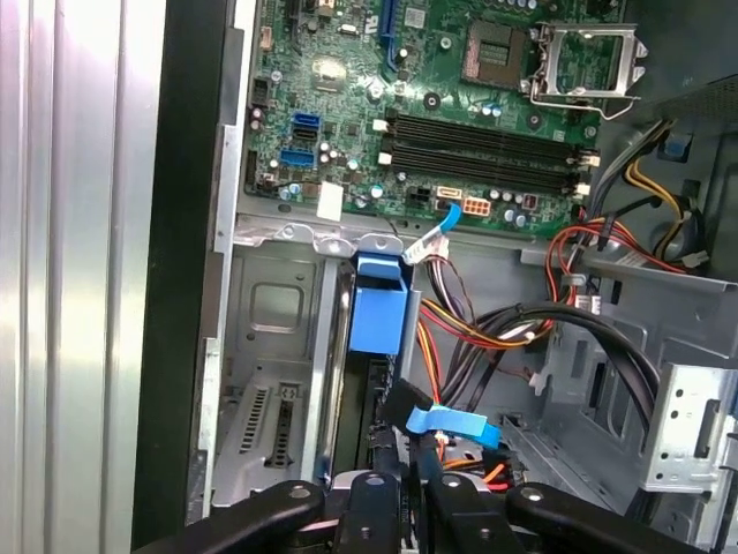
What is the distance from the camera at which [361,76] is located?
305 millimetres

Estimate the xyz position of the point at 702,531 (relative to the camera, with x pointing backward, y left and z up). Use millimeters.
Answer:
(-218, -161, -120)

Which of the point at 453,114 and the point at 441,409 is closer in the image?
the point at 441,409

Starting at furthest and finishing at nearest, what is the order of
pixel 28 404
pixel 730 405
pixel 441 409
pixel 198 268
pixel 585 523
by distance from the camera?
pixel 28 404 → pixel 730 405 → pixel 441 409 → pixel 198 268 → pixel 585 523

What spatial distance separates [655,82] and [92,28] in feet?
1.206

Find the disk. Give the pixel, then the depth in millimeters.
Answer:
(379, 313), 185 millimeters

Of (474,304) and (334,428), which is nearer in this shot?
(334,428)

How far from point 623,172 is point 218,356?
0.987 feet

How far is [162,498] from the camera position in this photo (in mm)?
168

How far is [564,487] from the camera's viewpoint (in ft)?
0.874

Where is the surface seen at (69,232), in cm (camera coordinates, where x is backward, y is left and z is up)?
(-31.4, 20.8, 3.5)

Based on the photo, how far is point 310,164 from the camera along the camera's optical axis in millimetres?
304

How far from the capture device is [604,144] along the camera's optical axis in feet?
1.122

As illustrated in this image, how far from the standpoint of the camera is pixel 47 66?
0.297 m

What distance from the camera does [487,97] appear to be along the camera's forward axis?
31.6 centimetres

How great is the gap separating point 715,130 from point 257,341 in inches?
14.74

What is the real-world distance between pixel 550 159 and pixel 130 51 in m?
0.296

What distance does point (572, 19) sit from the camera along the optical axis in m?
0.314
